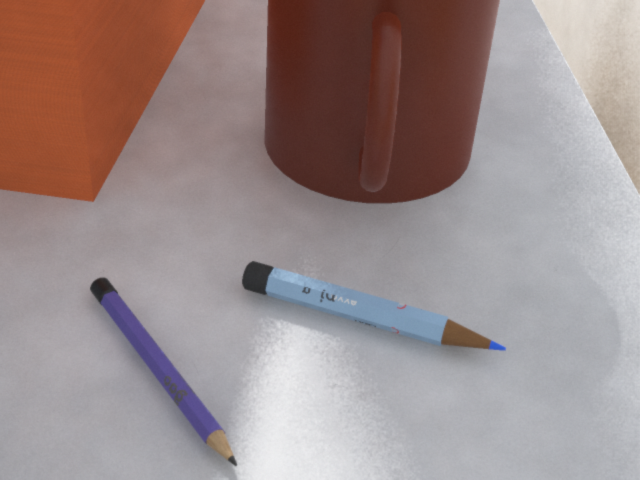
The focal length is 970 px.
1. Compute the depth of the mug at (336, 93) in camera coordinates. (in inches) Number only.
14.1
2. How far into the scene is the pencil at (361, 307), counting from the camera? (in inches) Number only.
12.8
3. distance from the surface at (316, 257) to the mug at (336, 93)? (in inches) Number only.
2.4
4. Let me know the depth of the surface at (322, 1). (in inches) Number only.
13.3
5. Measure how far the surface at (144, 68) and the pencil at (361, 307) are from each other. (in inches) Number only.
6.5
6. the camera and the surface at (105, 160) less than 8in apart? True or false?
False
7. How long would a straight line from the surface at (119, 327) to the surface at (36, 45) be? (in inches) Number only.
4.1
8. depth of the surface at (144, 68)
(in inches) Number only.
16.6
